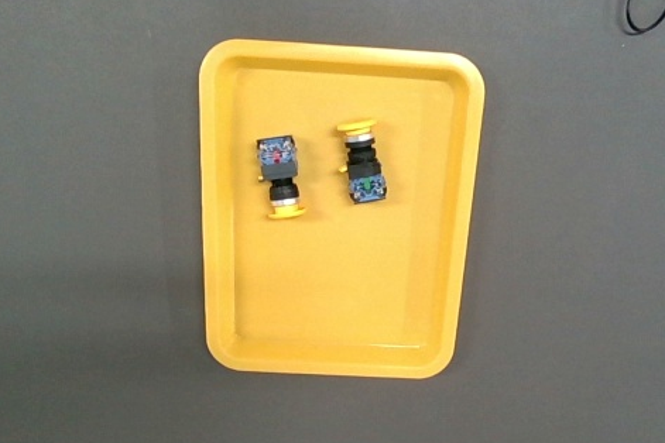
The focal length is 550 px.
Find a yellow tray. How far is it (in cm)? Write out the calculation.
Pixel: (343, 288)
Edges: (325, 373), (343, 46)
Apparent span = √((343 - 325)² + (373 - 46)²) = 327 px
Real span ≈ 33.3 cm
Distance = focal length · real span / apparent span = 550 · 33.3 / 327 = 56.0 cm
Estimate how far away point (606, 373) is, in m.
0.63
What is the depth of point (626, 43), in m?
0.52
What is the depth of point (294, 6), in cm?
51.1
